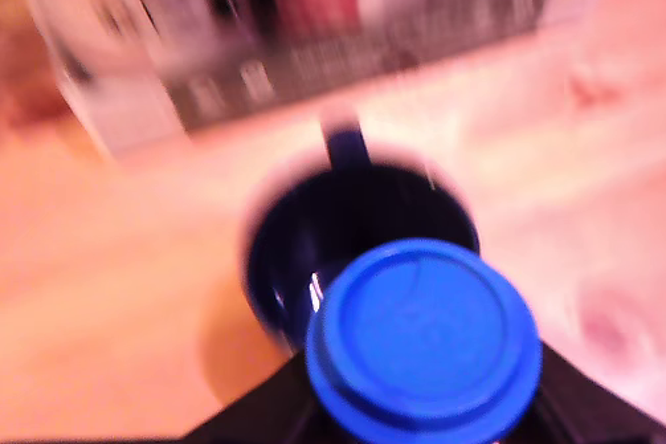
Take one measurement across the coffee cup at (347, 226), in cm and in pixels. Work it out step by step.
True span ≈ 8.3 cm
Edge pixels: (244, 283), (431, 181)
Span in pixels = √((431 - 244)² + (283 - 181)²) = 213 px
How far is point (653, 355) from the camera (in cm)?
28.3
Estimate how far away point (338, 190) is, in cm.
25.4
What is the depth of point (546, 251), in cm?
31.0
